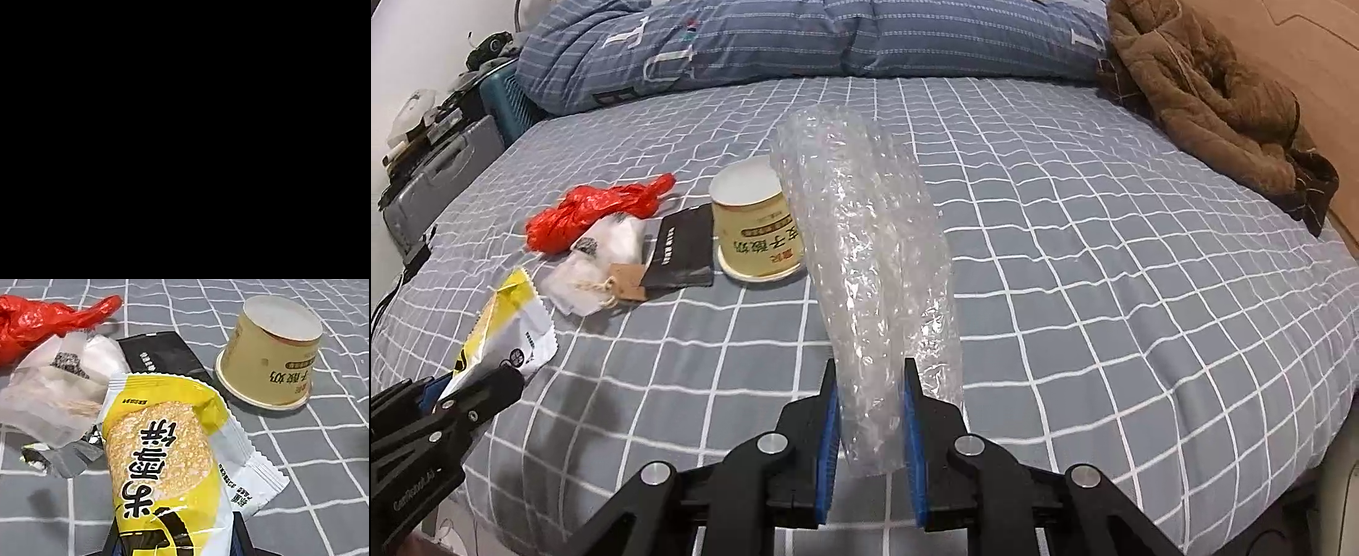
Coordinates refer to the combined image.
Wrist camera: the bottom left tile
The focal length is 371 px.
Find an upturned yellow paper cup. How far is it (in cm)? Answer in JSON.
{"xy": [269, 358], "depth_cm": 25.9}
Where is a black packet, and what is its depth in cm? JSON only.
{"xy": [161, 352], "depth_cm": 31.5}
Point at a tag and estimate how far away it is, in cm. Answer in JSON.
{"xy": [53, 394], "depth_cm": 23.2}
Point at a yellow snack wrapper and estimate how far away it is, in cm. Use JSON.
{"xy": [168, 508], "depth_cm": 9.9}
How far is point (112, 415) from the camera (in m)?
0.129
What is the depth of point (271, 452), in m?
0.255
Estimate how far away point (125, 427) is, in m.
0.121
